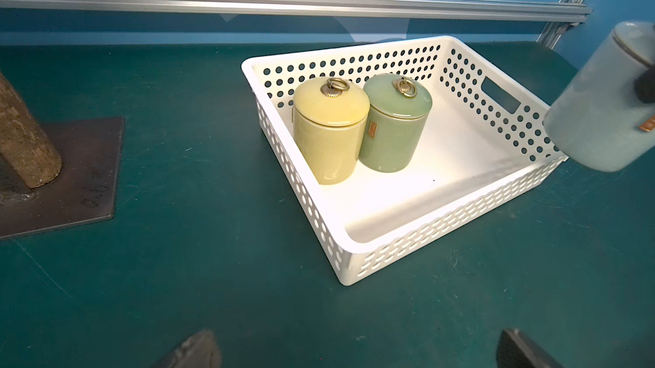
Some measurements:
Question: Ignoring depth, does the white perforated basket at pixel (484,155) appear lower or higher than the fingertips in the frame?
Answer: Higher.

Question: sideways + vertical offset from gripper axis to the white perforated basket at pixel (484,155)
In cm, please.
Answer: 17.6 centimeters right / 8.2 centimeters down.

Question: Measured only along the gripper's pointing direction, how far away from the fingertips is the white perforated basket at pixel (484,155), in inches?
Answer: 12.2 inches.

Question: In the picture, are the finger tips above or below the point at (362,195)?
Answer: Below.

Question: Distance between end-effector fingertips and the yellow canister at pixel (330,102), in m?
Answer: 0.215 meters.

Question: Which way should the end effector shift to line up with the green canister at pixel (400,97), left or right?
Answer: Right.

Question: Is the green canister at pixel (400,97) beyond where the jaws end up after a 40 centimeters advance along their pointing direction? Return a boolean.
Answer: False

